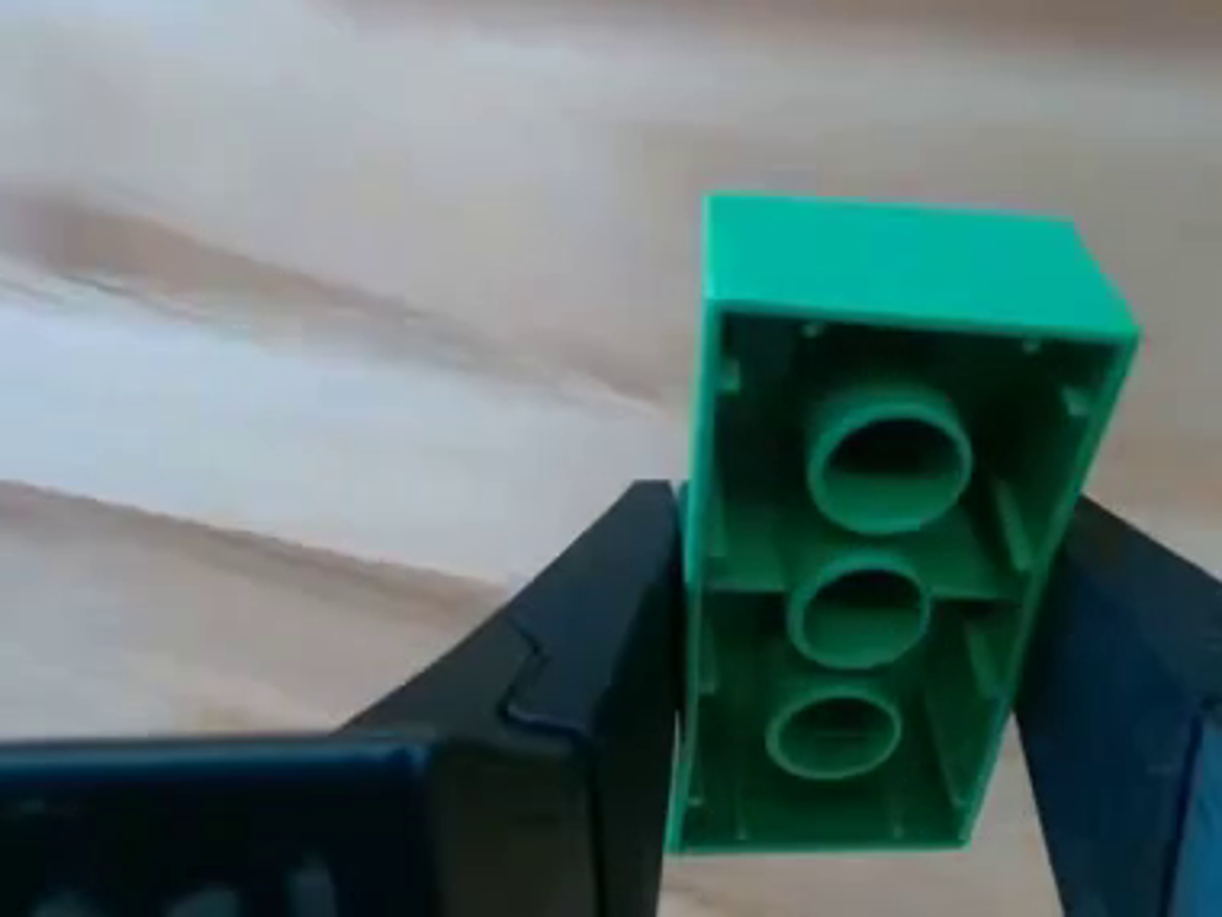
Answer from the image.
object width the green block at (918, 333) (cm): 2.9
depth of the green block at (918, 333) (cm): 8.0
